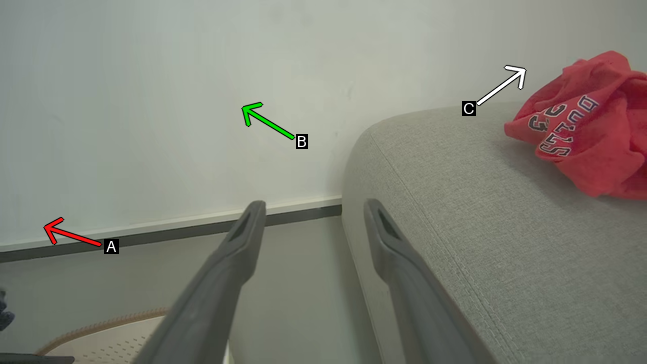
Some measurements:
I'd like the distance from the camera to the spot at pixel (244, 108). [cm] approximately 49.6 cm
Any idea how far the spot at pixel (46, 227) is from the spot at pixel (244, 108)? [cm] approximately 59.3 cm
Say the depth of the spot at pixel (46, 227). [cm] approximately 58.3 cm
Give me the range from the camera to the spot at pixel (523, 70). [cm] approximately 52.4 cm
